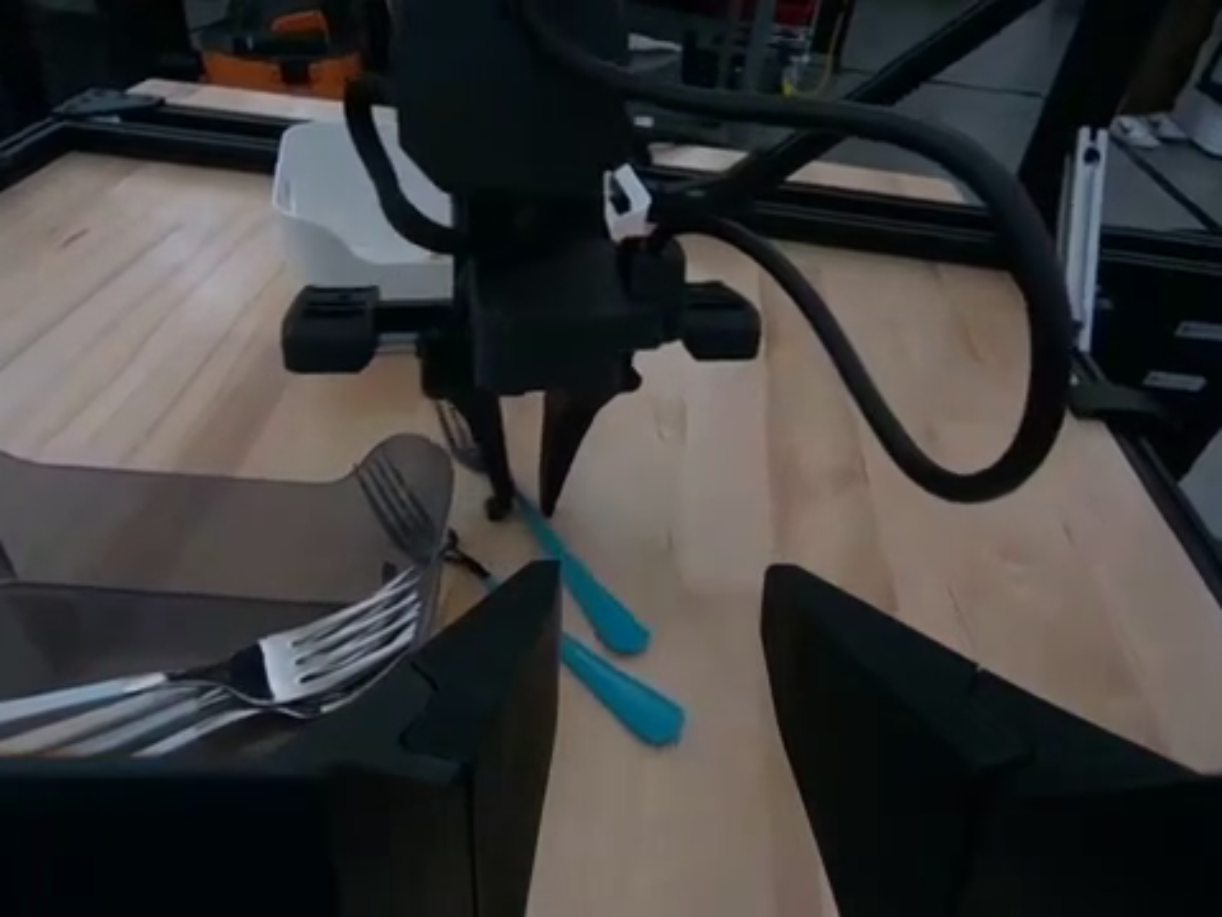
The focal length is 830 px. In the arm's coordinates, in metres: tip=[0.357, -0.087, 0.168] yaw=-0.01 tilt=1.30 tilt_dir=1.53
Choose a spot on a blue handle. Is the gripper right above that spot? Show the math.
Blue handle: at (625, 635)
Spot straight below the gripper: below the image
Error right in the image ≈ 0.020 m
Error up in the image ≈ 0.142 m
Image right, in the arm's axes = (cos(yaw), sin(yaw)) = (cos(-0.01), sin(-0.01)) = (1.000, -0.010)
Image up, in the arm's axes = (-sin(yaw), cos(yaw)) = (0.010, 1.000)
Move = error right * image right + error up * image up = 0.020 * (1.000, -0.010) + 0.142 * (0.010, 1.000) = (0.021, 0.142) m
Target = tip + move = (0.357, -0.087) + (0.021, 0.142) = (0.378, 0.055) m
Distance to move = sqrt(0.021^2 + 0.142^2) = 0.144 m
Lined up (within 0.02 m)? 0.144 >= 0.02, so no
